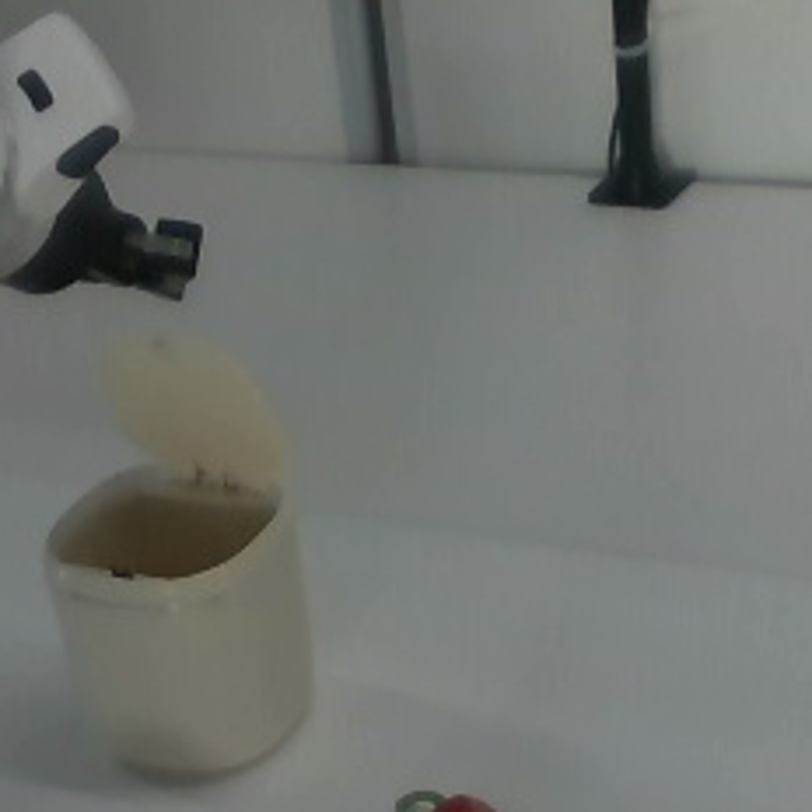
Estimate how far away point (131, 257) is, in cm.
106.6
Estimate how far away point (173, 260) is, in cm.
107.1
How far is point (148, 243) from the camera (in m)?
1.067
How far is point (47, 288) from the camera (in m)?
1.048
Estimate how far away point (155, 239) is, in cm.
106.8
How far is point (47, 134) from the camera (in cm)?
95.9
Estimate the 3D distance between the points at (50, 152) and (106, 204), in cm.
8.7
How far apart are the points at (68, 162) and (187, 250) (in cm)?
11.4
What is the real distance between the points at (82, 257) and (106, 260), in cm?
4.6
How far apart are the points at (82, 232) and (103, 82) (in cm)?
8.7
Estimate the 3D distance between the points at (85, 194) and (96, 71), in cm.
7.6
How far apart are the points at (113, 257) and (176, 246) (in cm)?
3.2
